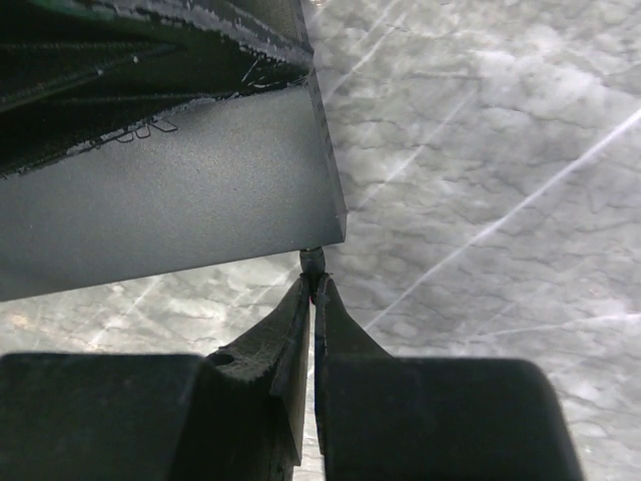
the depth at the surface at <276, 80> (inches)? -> 3.8
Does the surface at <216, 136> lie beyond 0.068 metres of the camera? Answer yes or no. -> yes
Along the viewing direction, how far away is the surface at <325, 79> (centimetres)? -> 12.8
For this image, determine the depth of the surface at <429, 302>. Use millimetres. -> 159
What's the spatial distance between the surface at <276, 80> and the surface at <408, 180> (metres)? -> 0.063
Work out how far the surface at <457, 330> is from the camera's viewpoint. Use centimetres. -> 16.3
